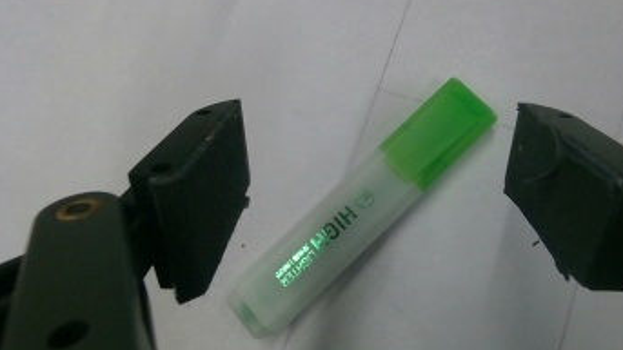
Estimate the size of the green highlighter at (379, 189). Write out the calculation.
Actual span ≈ 11.9 cm
Edges: (242, 320), (476, 97)
Apparent span = sqrt((476 - 242)^2 + (320 - 97)^2) = 323 px
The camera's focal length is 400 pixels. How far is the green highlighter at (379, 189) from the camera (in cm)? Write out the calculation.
Depth = focal length * actual span / apparent span = 400 * 11.9 / 323 = 14.7 cm
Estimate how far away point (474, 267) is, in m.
0.147
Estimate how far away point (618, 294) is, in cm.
13.9
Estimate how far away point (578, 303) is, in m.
0.140
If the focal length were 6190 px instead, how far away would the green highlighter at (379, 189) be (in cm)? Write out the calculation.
Depth = focal length * actual span / apparent span = 6190 * 11.9 / 323 = 228.1 cm
